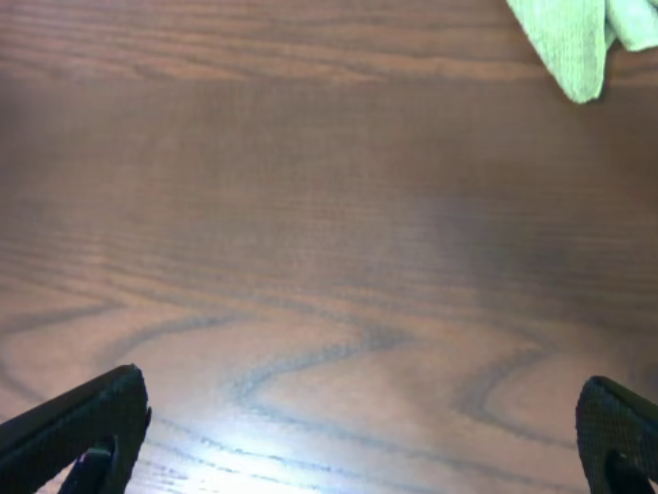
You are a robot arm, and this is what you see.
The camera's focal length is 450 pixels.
If I'm looking through this camera, how far away is point (358, 33)? -> about 33.4 cm
From this vantage point, how far off is point (220, 314)? -> about 29.7 cm
Need depth of point (468, 121) from the camera. -> about 29.7 cm
Please compare point (561, 316) and point (352, 224) and say which is nearer to the camera. -> point (561, 316)
what is distance of point (331, 118) to the camera -> about 31.9 cm
